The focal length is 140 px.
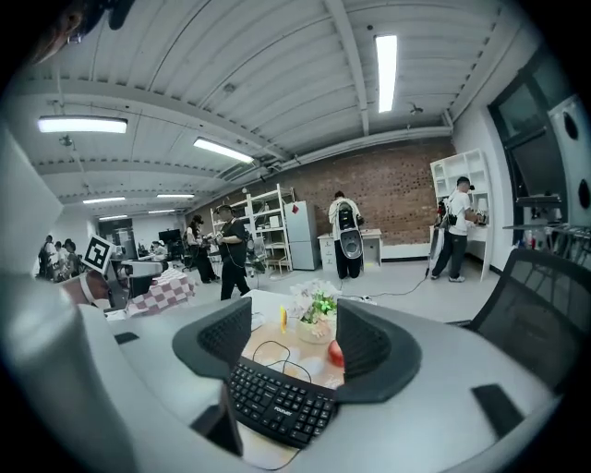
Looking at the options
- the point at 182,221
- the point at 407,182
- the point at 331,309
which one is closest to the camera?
the point at 331,309

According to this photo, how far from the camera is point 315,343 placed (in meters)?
0.364

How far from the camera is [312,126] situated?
2283 mm

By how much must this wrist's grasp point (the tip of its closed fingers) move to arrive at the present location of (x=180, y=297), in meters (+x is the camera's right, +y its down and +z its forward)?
(-1.040, 0.546, 0.914)

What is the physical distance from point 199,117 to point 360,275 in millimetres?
3586

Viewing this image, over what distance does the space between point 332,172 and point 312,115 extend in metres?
1.350

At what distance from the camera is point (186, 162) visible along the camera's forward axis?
2.606m

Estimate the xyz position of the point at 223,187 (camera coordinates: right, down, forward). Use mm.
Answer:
(-2662, -1690, 4841)

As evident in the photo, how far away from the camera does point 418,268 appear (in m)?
2.072

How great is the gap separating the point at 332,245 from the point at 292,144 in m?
2.445

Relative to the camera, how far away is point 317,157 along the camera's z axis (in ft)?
9.629

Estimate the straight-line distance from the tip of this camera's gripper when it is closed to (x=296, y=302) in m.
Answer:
0.344

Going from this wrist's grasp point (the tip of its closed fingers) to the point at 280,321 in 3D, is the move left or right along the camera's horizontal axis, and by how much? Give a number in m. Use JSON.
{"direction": "left", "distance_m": 0.046}

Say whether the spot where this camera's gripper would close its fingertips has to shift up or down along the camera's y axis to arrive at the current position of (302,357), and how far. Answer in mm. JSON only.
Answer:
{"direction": "down", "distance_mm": 307}

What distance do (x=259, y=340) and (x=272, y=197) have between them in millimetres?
3541

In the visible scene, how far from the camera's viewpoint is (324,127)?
2342mm

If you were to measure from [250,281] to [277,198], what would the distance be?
90.39 inches

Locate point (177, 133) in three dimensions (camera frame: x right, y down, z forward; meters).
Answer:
(-1.944, -1.669, 1.641)

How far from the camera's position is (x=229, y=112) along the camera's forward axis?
1.596 metres

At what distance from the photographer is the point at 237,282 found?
192.0cm

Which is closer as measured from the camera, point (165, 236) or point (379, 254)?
point (379, 254)

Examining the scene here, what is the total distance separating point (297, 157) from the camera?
294.0 cm

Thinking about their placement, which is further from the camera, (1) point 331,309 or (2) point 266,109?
(2) point 266,109

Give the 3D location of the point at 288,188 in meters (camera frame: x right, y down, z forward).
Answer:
(-0.120, -1.108, 3.449)

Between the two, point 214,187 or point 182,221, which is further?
point 182,221

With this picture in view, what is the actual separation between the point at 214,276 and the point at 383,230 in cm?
407.7

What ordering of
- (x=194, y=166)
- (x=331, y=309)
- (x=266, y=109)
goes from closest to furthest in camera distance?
1. (x=331, y=309)
2. (x=266, y=109)
3. (x=194, y=166)
